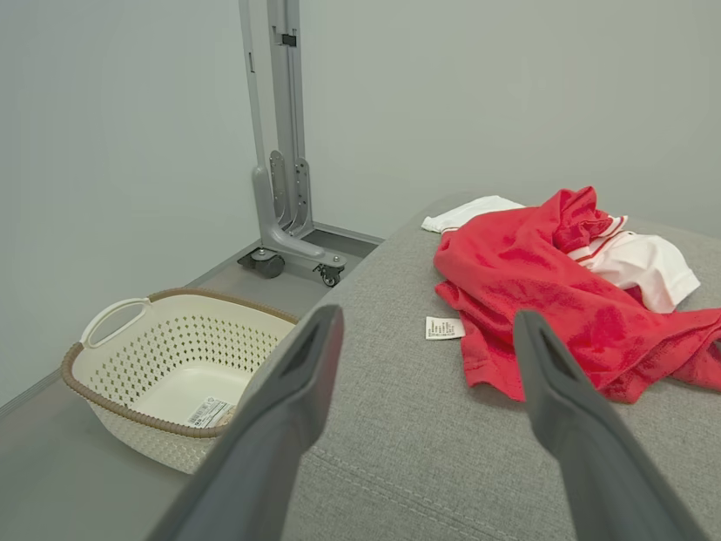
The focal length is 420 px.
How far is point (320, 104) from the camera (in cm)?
92.4
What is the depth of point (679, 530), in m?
0.057
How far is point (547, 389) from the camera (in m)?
0.079
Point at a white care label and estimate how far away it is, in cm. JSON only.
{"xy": [442, 327], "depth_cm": 33.2}
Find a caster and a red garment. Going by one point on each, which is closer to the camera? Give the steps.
Caster: pixel (268, 267), depth ≈ 100.9 cm
Red garment: pixel (621, 342), depth ≈ 28.5 cm
Compare the depths: 28.5 < 100.9
Closer to the camera: red garment
